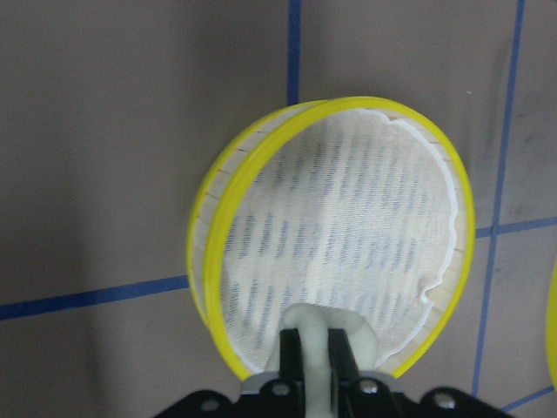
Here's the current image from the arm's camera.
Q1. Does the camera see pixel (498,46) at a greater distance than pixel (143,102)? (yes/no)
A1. yes

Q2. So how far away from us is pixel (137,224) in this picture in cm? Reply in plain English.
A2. The depth is 27.2 cm.

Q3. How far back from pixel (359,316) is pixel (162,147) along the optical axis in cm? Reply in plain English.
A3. About 10.2 cm further away.

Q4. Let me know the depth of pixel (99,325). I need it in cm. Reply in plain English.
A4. Roughly 27.5 cm from the viewpoint.

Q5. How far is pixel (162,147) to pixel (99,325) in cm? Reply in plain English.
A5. I get 12.9 cm.

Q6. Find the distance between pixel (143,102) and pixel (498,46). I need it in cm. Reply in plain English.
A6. approx 33.1 cm

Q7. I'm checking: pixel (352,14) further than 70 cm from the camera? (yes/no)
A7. no

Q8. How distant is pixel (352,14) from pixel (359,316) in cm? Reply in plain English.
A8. Somewhere around 24.3 cm.

